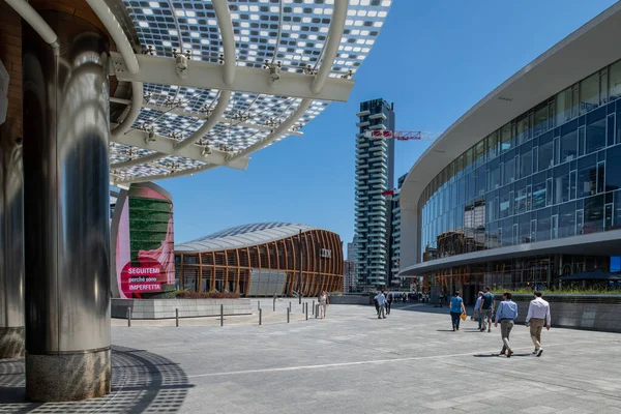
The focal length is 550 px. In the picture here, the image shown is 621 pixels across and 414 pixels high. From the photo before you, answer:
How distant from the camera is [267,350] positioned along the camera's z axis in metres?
13.7

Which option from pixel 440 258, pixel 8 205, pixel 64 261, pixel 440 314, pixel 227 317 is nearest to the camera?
pixel 64 261

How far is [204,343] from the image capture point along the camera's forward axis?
15.2 metres

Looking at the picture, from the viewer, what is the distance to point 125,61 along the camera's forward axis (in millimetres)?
8922

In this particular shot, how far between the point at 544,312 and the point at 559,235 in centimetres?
1938

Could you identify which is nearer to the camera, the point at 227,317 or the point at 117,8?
the point at 117,8

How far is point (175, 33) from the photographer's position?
9562 millimetres

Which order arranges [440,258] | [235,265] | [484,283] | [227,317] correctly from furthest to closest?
[235,265]
[440,258]
[484,283]
[227,317]

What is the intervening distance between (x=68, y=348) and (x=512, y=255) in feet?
108

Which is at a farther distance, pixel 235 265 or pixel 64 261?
pixel 235 265

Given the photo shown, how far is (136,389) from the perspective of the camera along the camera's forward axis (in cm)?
834

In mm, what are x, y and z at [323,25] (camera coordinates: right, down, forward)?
(226, -3179, 9539)

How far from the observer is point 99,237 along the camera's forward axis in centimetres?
805

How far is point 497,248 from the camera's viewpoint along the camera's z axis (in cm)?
3666

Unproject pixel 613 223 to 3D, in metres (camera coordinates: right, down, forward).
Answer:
(14.53, 0.77, 26.16)

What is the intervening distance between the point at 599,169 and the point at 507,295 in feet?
56.7

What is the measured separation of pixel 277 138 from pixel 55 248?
8702 millimetres

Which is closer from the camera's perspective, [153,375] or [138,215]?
[153,375]

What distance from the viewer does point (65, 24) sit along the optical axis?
797 cm

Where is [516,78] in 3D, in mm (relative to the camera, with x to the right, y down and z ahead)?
(11886, -7417, 31375)

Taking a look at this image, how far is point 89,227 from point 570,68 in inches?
1117

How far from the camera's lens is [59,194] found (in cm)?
771

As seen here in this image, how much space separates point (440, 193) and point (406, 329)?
33625 mm
